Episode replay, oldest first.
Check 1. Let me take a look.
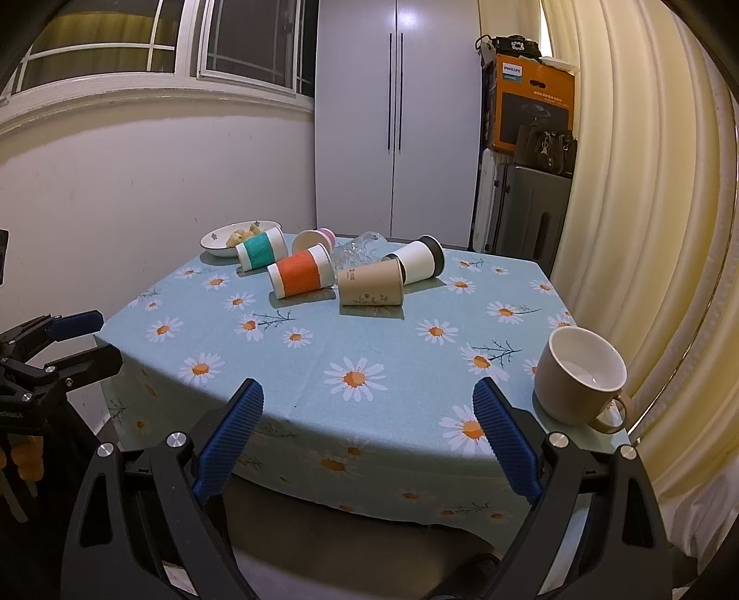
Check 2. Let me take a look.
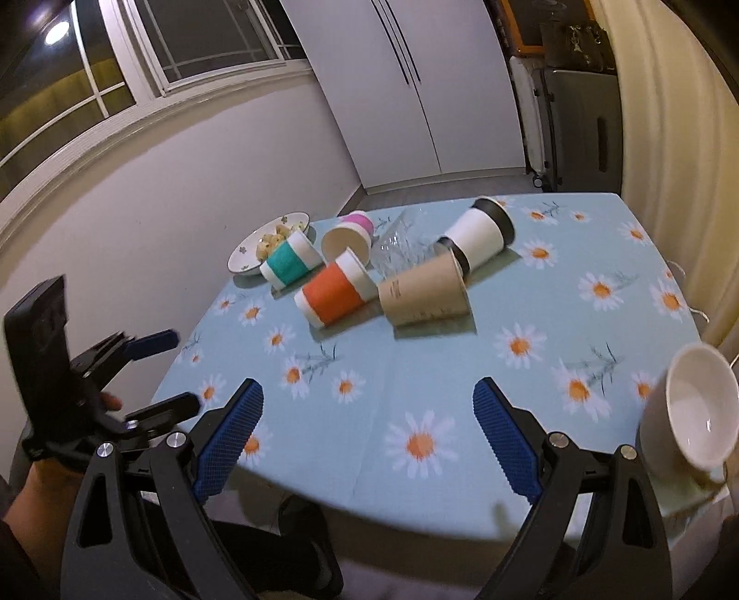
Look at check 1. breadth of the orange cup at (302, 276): 63 mm
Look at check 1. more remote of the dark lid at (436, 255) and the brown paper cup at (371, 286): the dark lid
